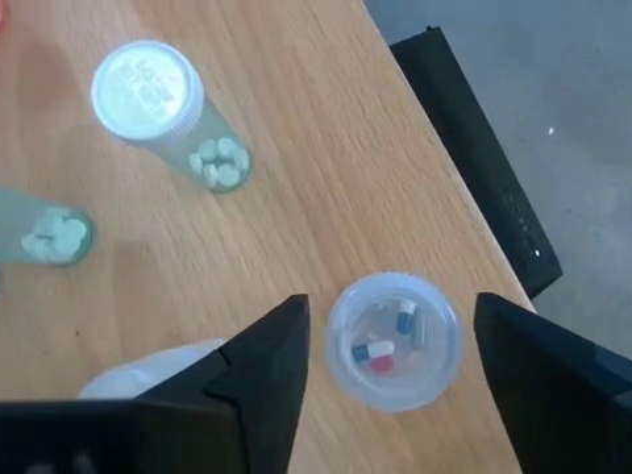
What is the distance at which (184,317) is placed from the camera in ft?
0.534

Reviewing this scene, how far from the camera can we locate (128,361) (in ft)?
0.535

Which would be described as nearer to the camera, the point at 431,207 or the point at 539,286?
the point at 431,207

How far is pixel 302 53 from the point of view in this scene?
0.562 feet

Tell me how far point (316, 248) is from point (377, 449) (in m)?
0.075

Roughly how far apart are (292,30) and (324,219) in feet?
0.256

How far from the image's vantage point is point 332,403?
0.153 metres

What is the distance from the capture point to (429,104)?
70.0 centimetres

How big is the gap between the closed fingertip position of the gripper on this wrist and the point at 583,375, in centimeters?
5.1

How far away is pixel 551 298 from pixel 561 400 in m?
1.179

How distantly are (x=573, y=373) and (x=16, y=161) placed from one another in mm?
202

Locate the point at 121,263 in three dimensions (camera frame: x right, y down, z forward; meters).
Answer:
(-0.073, 0.010, 0.168)

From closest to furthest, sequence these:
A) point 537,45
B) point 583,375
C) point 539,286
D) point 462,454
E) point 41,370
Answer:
point 583,375 < point 462,454 < point 41,370 < point 539,286 < point 537,45

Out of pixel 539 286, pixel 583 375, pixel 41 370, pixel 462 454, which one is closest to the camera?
pixel 583 375

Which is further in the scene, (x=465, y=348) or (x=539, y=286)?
(x=539, y=286)

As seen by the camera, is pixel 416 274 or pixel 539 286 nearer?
pixel 416 274

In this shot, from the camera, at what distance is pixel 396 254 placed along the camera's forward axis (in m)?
0.157

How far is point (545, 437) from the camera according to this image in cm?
7.0

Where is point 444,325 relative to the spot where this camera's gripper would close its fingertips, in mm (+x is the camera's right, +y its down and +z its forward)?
(22, 11, 33)

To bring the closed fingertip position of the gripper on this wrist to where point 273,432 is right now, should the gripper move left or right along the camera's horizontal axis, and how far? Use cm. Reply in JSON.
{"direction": "left", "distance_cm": 2.9}

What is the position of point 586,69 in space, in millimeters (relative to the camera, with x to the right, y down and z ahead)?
(771, -480, 1140)

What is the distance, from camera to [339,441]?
151 mm

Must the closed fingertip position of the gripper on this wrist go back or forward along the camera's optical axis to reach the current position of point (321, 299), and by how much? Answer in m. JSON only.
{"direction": "forward", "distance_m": 0.051}

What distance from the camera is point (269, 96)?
0.559 feet

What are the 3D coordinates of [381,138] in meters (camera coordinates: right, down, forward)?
(0.025, -0.038, 0.163)

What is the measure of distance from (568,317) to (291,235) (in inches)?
45.34

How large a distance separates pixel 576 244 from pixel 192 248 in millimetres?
1187
